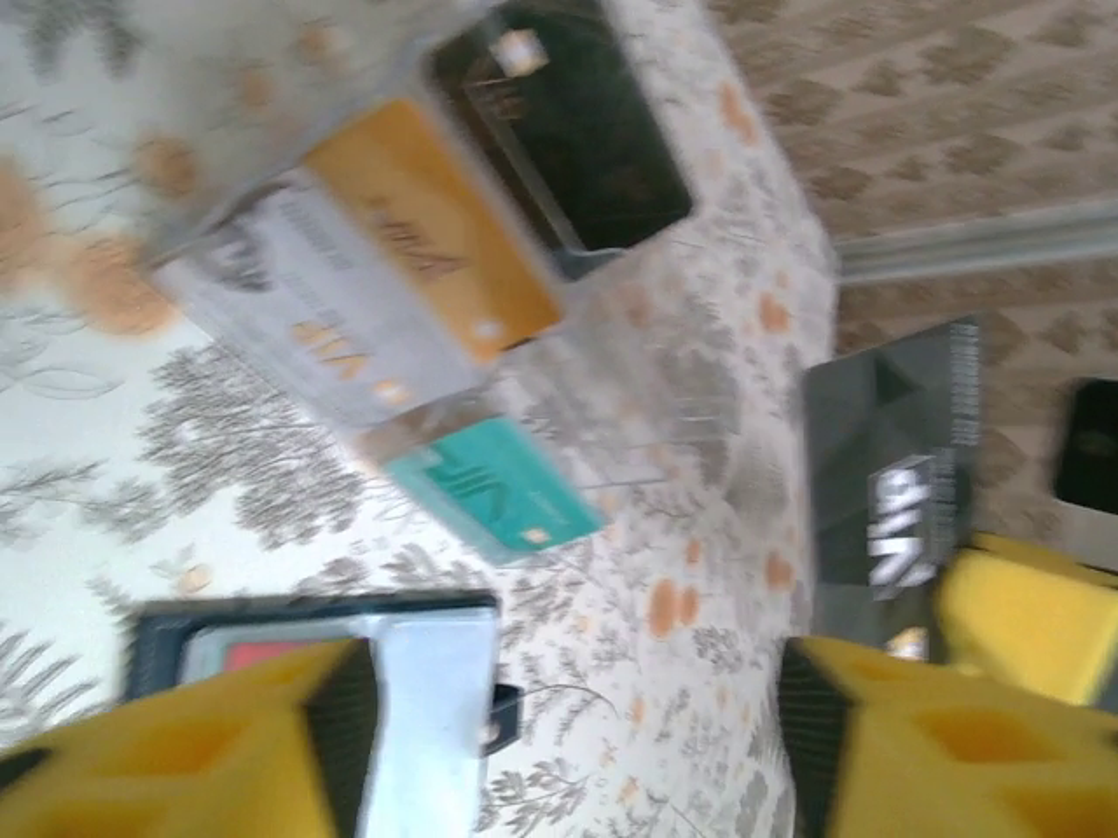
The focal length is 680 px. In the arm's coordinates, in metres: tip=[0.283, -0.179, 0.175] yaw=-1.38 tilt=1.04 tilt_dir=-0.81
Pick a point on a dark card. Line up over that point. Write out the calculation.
Dark card: pixel (891, 491)
Spot straight below the gripper: (96, 562)
Gap right in the image ≈ 0.078 m
Gap up in the image ≈ 0.020 m
Image right, in the arm's axes = (cos(yaw), sin(yaw)) = (cos(-1.38), sin(-1.38)) = (0.190, -0.982)
Image up, in the arm's axes = (-sin(yaw), cos(yaw)) = (0.982, 0.190)
Move = gap right · image right + gap up · image up = 0.078 · (0.190, -0.982) + 0.020 · (0.982, 0.190) = (0.034, -0.073) m
New position = tip + move = (0.283, -0.179) + (0.034, -0.073) = (0.317, -0.252) m
Length of the move = √(0.034² + (-0.073)²) = 0.081 m
Lined up already (within 0.02 m)? 0.081 ≥ 0.02, so no
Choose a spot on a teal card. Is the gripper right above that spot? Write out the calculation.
Teal card: pixel (498, 498)
Spot straight below the gripper: (96, 562)
Gap right in the image ≈ 0.137 m
Gap up in the image ≈ 0.009 m
Image right, in the arm's axes = (cos(yaw), sin(yaw)) = (cos(-1.38), sin(-1.38)) = (0.190, -0.982)
Image up, in the arm's axes = (-sin(yaw), cos(yaw)) = (0.982, 0.190)
Move = gap right · image right + gap up · image up = 0.137 · (0.190, -0.982) + 0.009 · (0.982, 0.190) = (0.035, -0.133) m
New position = tip + move = (0.283, -0.179) + (0.035, -0.133) = (0.318, -0.312) m
Length of the move = √(0.035² + (-0.133)²) = 0.138 m
Lined up (within 0.02 m)? 0.138 ≥ 0.02, so no
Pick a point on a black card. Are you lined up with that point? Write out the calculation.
Black card: pixel (586, 123)
Spot straight below the gripper: (96, 562)
Gap right in the image ≈ 0.098 m
Gap up in the image ≈ 0.132 m
Image right, in the arm's axes = (cos(yaw), sin(yaw)) = (cos(-1.38), sin(-1.38)) = (0.190, -0.982)
Image up, in the arm's axes = (-sin(yaw), cos(yaw)) = (0.982, 0.190)
Move = gap right · image right + gap up · image up = 0.098 · (0.190, -0.982) + 0.132 · (0.982, 0.190) = (0.148, -0.071) m
New position = tip + move = (0.283, -0.179) + (0.148, -0.071) = (0.431, -0.250) m
Length of the move = √(0.148² + (-0.071)²) = 0.164 m
Lined up (within 0.02 m)? 0.164 ≥ 0.02, so no
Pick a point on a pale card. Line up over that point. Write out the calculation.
Pale card: pixel (289, 315)
Spot straight below the gripper: (96, 562)
Gap right in the image ≈ 0.045 m
Gap up in the image ≈ 0.073 m
Image right, in the arm's axes = (cos(yaw), sin(yaw)) = (cos(-1.38), sin(-1.38)) = (0.190, -0.982)
Image up, in the arm's axes = (-sin(yaw), cos(yaw)) = (0.982, 0.190)
Move = gap right · image right + gap up · image up = 0.045 · (0.190, -0.982) + 0.073 · (0.982, 0.190) = (0.080, -0.030) m
New position = tip + move = (0.283, -0.179) + (0.080, -0.030) = (0.363, -0.209) m
Length of the move = √(0.080² + (-0.030)²) = 0.085 m
Lined up already (within 0.02 m)? 0.085 ≥ 0.02, so no
